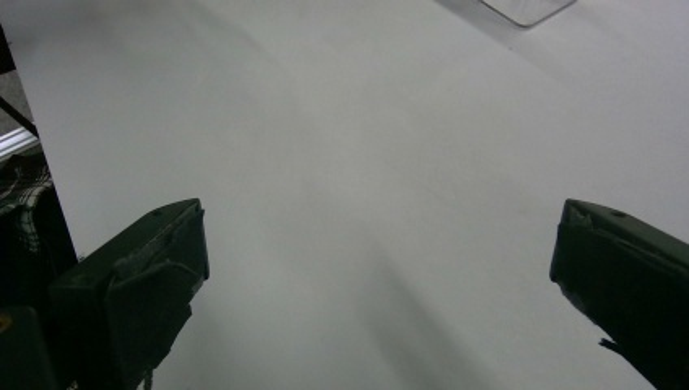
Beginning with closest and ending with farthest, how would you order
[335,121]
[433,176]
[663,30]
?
1. [433,176]
2. [335,121]
3. [663,30]

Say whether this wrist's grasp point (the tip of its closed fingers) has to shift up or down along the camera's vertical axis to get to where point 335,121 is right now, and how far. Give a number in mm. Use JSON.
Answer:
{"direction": "up", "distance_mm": 50}

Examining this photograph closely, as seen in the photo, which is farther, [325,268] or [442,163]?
[442,163]

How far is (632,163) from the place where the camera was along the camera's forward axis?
18.5 centimetres

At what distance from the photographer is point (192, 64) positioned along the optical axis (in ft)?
0.78

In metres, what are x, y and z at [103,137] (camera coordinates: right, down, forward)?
(-0.146, -0.035, 0.212)

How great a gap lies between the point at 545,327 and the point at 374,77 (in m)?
0.17

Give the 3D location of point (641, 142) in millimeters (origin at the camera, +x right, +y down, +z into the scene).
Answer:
(162, -29, 191)

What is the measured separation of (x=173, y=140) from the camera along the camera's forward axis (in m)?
0.21

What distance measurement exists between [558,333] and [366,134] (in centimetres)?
13.3

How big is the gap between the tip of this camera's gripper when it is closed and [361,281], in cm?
6.1

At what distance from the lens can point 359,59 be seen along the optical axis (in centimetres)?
23.2

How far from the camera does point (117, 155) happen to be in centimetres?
20.5

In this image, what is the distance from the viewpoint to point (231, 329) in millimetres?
157

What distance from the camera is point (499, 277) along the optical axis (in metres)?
0.16

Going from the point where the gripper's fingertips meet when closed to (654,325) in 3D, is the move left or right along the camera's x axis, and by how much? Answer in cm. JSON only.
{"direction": "right", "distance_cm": 4.7}

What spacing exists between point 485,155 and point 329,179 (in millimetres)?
86

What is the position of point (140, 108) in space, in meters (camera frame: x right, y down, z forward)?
(-0.128, -0.055, 0.222)

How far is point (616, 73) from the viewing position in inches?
8.48

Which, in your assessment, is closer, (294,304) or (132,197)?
(294,304)

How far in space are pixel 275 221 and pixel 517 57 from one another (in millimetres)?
185

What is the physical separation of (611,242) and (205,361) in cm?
15.3

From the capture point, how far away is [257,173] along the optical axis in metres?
0.19

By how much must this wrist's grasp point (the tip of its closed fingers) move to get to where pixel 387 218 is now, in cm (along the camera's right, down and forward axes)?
(1.3, 0.5, 6.5)

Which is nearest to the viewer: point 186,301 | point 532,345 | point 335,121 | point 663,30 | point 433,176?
point 186,301

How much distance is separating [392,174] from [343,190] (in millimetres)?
28
